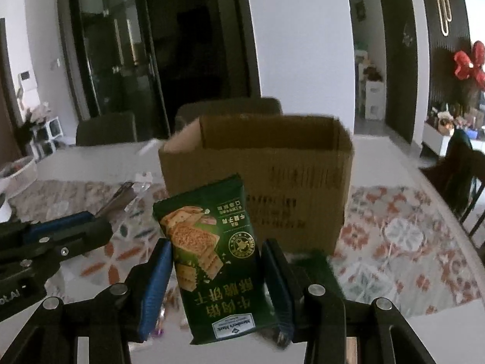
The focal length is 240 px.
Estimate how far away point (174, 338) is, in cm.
21.7
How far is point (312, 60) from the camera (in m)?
1.189
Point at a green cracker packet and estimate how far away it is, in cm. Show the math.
Location: (205, 223)
Edge pixels: (176, 273), (258, 249)
Size in the image = sqrt((258 - 176)^2 + (273 - 249)^2) = 85 px
True size ≈ 4.2 cm
Depth = focal length * true size / size in the image = 240 * 4.2 / 85 = 11.9 cm
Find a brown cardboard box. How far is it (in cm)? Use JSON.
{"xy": [291, 162], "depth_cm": 23.6}
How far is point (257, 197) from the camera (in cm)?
27.2
